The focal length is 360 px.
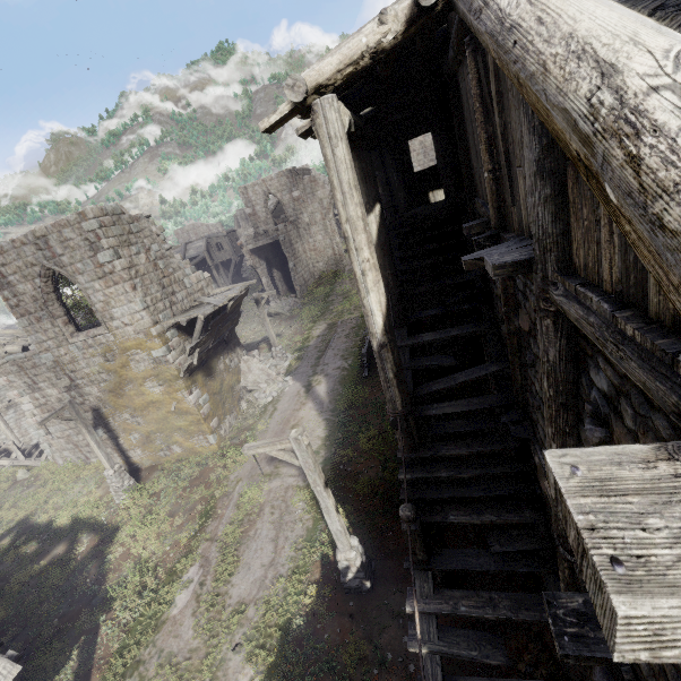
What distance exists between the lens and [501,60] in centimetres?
280

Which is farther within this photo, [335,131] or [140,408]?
[140,408]

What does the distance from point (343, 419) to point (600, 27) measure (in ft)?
49.8

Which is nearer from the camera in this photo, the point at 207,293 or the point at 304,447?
the point at 304,447

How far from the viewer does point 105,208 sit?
14.0 metres

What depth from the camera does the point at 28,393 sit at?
1892cm

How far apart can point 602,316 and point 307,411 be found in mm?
16000

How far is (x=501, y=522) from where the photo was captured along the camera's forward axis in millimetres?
5888

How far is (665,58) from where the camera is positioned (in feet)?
4.55

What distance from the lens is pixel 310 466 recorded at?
8.09 m

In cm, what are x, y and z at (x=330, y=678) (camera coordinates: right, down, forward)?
(-21, 730, 787)

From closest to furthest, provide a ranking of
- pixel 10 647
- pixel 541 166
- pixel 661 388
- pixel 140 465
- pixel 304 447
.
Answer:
pixel 661 388, pixel 541 166, pixel 304 447, pixel 10 647, pixel 140 465

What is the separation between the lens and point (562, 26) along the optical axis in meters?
2.01

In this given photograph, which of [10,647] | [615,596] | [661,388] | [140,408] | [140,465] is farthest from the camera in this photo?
[140,465]

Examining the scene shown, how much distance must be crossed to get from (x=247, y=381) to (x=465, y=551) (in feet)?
53.4

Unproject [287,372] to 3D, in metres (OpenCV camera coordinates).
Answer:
(-3.17, 1.92, 21.72)

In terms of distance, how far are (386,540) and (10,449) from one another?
86.9ft

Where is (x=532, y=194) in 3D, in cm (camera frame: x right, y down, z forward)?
(146, -112, 275)

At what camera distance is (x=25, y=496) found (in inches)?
807

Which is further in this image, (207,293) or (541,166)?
(207,293)

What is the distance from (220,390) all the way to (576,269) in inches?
700

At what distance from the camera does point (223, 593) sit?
10.4m

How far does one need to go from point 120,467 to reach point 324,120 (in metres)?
17.3
